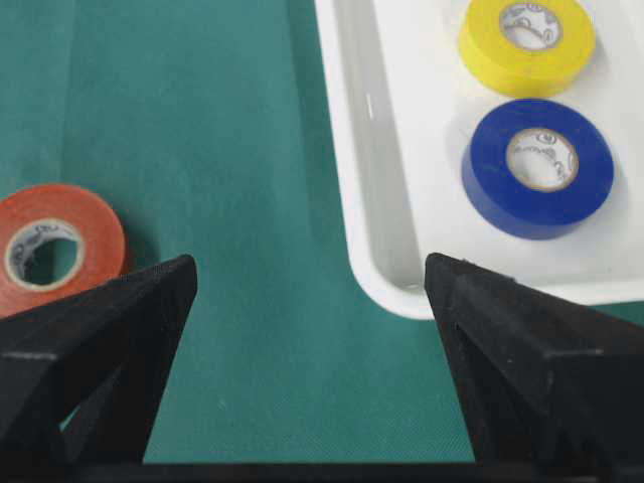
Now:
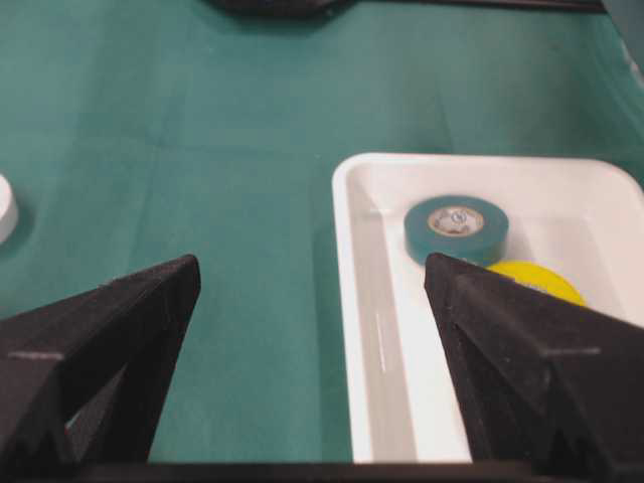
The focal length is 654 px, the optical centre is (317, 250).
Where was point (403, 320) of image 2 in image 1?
[388, 53]
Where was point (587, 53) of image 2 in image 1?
out of view
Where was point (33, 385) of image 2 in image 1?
on the gripper
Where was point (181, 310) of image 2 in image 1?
on the gripper
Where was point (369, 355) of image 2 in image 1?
[353, 89]
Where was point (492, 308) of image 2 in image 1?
on the gripper
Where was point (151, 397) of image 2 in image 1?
on the gripper
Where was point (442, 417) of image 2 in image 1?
[433, 152]
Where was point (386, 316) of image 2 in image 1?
[370, 50]
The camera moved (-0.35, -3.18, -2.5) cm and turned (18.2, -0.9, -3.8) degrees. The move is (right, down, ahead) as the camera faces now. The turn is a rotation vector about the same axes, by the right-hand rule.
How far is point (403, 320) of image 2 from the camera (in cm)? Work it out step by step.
Same point in image 1: (388, 53)
Lens distortion: small
With the camera's turn undone = (388, 53) rotated by (-18.2, 0.9, 3.8) degrees = (401, 271)
Shift in y = 271 − 320 = -49 px
Pixels from centre = 271 − 250 = 21 px
Depth = (focal length × move down − pixels from centre × move ahead) ÷ shift = (654 × (-3.18) − 21 × (-2.5)) ÷ (-49) = (-2079.72 − (-52.5)) ÷ (-49) = -2027.22 ÷ (-49) = 41.4 cm
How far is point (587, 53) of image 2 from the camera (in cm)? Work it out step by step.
Same point in image 1: out of view, so can't triangulate
Estimated depth ≈ 65.1 cm
